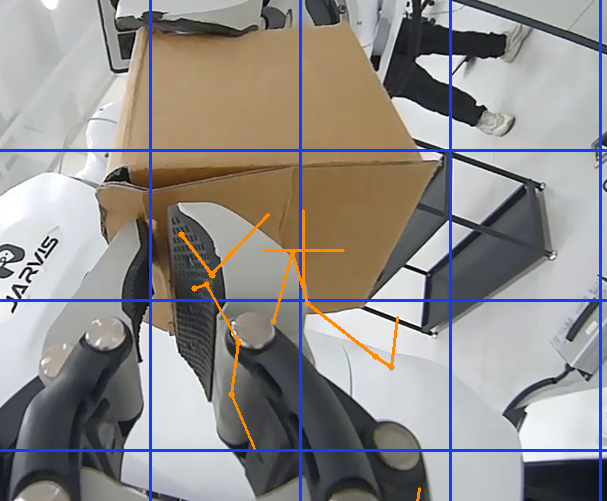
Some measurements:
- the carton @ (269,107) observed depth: 16.3 cm
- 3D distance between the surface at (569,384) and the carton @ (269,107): 149.9 cm
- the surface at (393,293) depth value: 251.5 cm
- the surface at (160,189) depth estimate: 13.1 cm
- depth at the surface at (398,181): 15.5 cm
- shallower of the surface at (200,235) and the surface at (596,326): the surface at (200,235)
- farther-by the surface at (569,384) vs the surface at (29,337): 107.6 cm
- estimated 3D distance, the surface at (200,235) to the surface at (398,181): 8.0 cm
